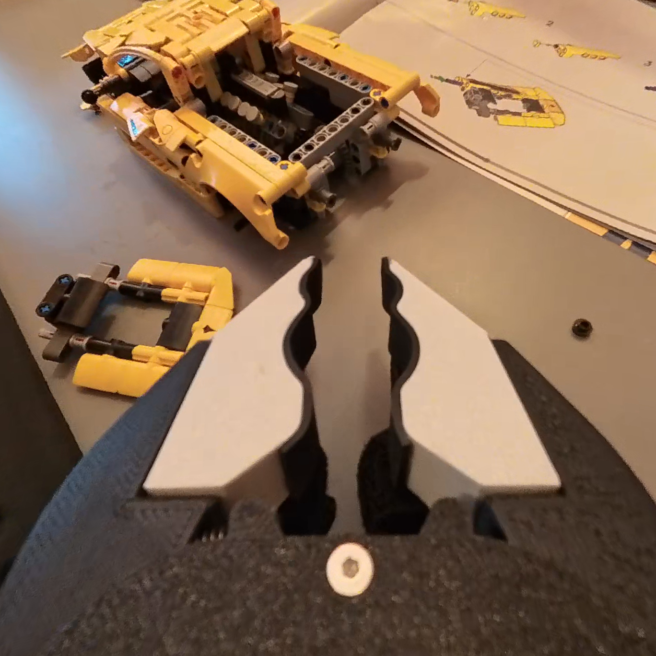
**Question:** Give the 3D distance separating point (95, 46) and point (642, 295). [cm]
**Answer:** 34.8

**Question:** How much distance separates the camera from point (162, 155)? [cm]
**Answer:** 21.9

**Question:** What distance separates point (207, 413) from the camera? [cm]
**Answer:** 7.9

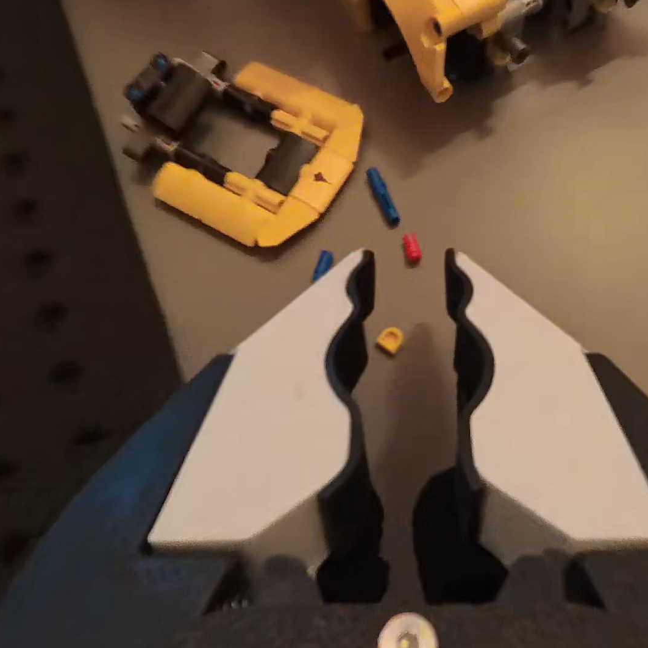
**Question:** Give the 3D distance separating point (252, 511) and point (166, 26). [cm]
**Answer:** 23.4

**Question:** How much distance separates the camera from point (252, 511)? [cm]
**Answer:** 7.1

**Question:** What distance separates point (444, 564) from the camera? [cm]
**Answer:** 15.0

